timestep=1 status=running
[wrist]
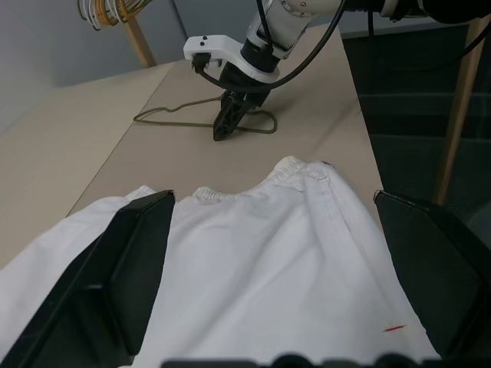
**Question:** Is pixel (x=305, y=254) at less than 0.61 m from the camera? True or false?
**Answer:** true

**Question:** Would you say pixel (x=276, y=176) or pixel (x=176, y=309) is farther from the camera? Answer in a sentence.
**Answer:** Pixel (x=276, y=176) sits farther back.

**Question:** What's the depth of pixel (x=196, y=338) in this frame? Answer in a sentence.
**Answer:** It's about 0.216 m away.

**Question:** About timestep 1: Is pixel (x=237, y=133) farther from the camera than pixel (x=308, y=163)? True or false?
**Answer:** true

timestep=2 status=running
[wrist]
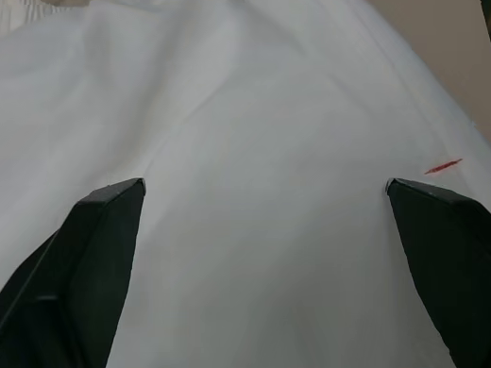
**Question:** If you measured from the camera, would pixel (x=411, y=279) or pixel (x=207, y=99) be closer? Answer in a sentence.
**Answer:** I'd say pixel (x=411, y=279).

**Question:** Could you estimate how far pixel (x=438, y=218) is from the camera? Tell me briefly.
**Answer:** 0.083 m or so.

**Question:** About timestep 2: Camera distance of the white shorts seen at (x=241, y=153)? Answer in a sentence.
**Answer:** It's roughly 0.124 m from the lens.

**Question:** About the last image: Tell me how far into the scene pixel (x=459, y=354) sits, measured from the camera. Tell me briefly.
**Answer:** Close to 0.075 m.

